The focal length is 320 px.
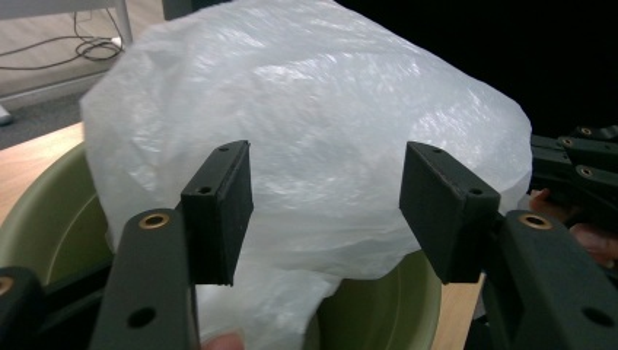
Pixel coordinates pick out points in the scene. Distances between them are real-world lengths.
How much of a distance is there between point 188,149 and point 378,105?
8.8 centimetres

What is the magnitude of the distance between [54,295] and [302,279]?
0.098 metres

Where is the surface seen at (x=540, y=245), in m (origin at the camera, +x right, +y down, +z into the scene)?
(0.049, 0.015, 0.066)

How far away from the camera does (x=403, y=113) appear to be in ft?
0.499

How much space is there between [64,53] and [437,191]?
2.233 m

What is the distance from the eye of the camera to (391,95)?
0.155 m

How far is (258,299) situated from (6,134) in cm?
162.2

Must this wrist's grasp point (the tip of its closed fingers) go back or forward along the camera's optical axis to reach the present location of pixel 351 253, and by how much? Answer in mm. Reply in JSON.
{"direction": "forward", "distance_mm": 34}

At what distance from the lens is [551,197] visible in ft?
0.675

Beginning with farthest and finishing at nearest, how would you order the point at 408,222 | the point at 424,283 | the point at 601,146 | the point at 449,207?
the point at 601,146
the point at 424,283
the point at 408,222
the point at 449,207

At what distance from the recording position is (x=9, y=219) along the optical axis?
0.142 metres

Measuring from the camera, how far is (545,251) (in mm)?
65

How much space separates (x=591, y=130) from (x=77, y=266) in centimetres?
32.0

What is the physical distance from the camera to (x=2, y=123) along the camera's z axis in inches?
49.51

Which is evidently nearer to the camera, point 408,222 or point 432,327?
point 408,222

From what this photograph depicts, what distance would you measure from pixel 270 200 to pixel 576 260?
89 mm

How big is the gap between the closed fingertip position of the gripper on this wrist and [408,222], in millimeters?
38

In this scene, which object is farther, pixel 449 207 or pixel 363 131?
pixel 363 131

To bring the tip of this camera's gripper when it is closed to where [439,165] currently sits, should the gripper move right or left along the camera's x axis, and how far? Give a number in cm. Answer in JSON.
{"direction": "right", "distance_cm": 3.4}

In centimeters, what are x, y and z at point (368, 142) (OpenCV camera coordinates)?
(2.6, -1.5, 14.0)

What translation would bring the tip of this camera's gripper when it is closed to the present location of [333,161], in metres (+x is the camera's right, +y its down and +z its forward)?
(0.006, -0.002, 0.033)

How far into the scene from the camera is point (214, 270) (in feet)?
0.261

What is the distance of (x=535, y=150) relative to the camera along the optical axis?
19.4 cm

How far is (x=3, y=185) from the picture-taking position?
1.247 ft

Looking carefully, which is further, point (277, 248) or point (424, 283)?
point (424, 283)

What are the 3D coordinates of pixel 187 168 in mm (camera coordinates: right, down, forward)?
(-46, -3, 120)

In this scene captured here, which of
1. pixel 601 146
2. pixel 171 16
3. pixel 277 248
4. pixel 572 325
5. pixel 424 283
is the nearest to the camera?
pixel 572 325
